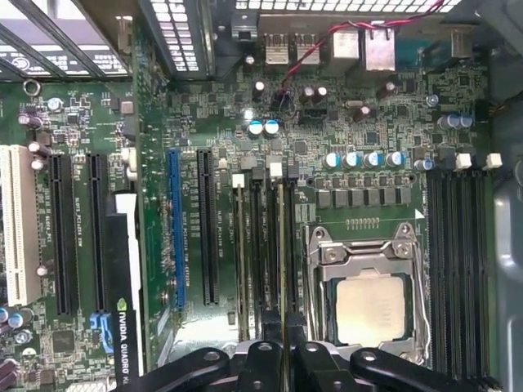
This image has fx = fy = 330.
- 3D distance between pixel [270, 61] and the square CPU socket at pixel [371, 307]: 15.7 cm
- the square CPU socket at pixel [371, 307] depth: 19.7 cm
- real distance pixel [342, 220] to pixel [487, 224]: 9.8 cm
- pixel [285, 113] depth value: 19.7 cm
